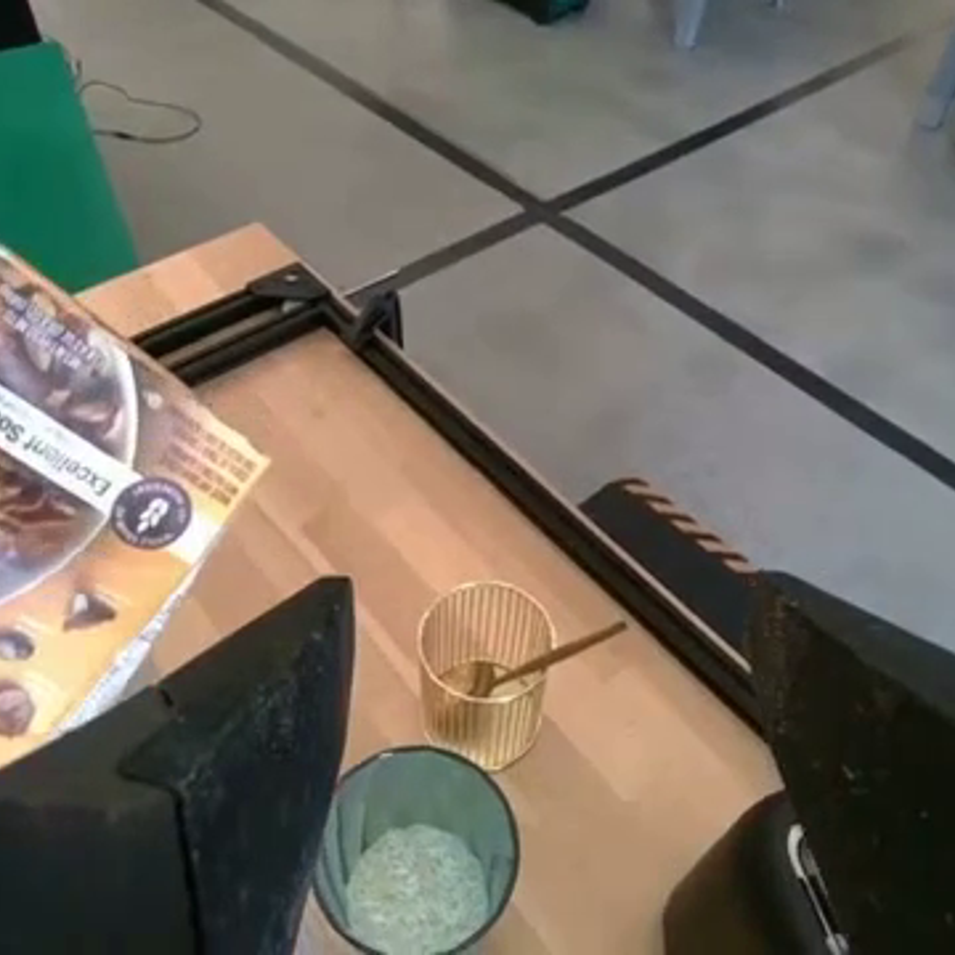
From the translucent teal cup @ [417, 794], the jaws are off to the right as seen in the photo.
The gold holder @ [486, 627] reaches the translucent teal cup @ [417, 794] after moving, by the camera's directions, 3.7 cm left, 6.4 cm down and 11.2 cm back.
